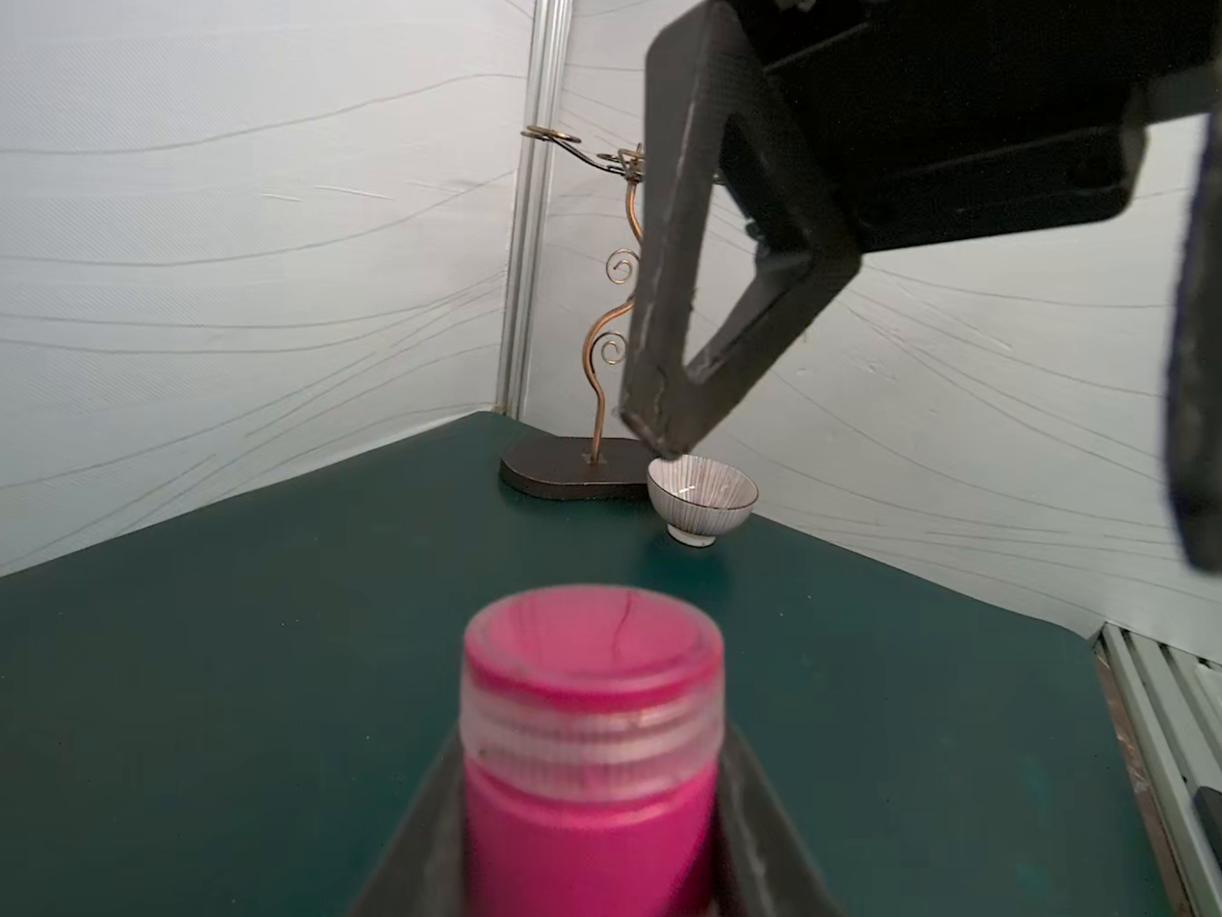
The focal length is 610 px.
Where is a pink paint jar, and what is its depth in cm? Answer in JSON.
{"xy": [594, 668], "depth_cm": 7.3}
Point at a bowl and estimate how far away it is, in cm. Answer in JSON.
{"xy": [710, 483], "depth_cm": 65.3}
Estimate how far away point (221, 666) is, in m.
0.384
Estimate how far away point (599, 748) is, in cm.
6.9
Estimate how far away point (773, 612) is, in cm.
52.5
